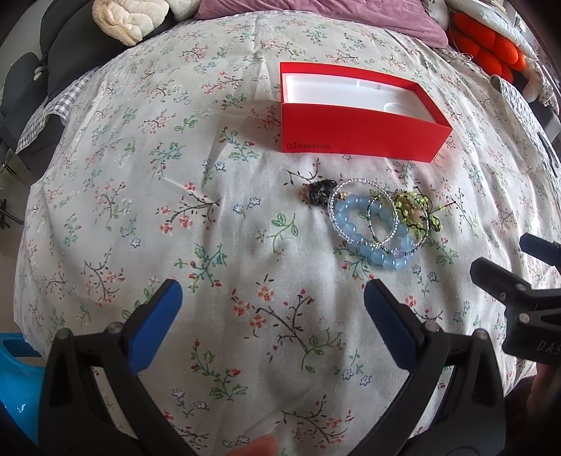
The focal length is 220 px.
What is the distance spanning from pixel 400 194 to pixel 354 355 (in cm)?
14.4

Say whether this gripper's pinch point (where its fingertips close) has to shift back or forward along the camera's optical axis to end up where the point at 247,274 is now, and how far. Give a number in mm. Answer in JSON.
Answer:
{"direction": "forward", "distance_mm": 21}

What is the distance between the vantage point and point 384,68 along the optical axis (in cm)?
27.3

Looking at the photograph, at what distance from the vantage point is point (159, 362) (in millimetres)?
117

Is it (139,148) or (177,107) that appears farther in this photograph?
(177,107)

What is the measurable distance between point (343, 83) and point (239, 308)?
246 mm

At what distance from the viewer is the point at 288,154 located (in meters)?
0.197

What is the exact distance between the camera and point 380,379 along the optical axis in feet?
0.359

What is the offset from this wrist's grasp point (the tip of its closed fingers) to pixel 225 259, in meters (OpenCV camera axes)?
(-0.034, -0.005, 0.027)

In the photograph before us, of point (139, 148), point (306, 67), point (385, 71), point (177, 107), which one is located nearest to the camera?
point (306, 67)

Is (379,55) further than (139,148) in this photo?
Yes

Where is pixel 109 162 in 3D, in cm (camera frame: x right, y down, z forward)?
(-21.1, -7.6, 21.5)

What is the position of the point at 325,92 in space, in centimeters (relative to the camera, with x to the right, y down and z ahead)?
(5.7, -13.4, 19.2)

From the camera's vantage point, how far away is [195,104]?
9.34 inches

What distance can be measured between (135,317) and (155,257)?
0.095 meters

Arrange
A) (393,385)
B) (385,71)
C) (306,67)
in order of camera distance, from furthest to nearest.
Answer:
(385,71) → (306,67) → (393,385)

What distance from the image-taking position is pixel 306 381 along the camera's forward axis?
116 mm

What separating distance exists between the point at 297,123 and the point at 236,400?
0.723ft

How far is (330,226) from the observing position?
0.169m

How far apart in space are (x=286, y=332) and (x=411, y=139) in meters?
0.206

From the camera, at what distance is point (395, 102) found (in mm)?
189

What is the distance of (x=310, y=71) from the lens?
0.648 ft

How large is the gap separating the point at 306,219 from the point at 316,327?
0.083 meters

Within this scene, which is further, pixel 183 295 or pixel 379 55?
pixel 379 55

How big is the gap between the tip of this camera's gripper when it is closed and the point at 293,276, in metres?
0.026

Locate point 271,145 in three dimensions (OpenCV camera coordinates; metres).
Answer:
(0.000, -0.074, 0.204)

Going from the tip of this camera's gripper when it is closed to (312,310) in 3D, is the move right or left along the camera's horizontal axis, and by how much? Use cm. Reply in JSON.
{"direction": "right", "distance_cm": 2.9}
